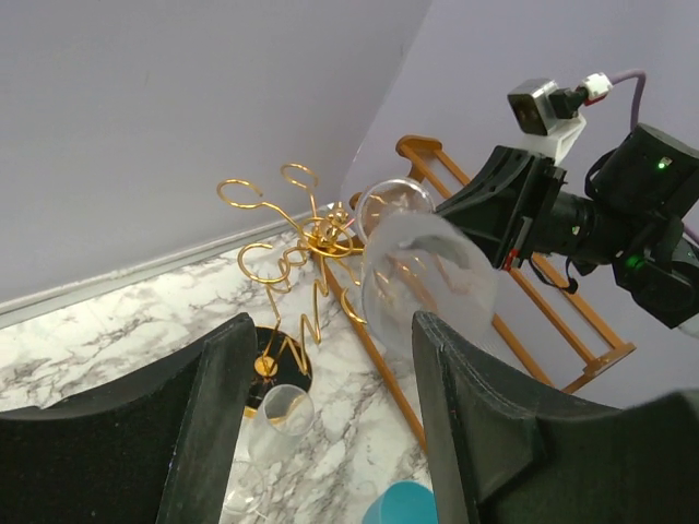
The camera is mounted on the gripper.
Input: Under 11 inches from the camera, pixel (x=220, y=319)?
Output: no
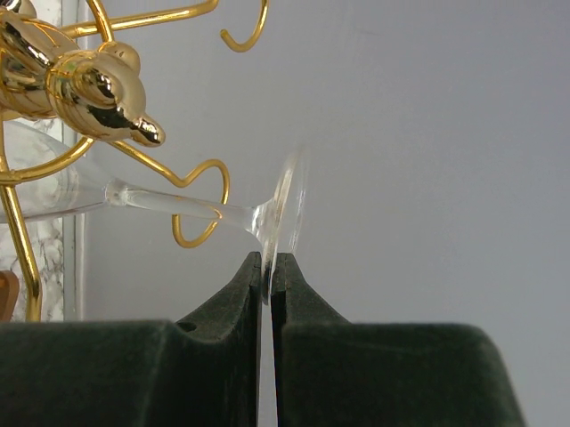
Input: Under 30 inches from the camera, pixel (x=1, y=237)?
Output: yes
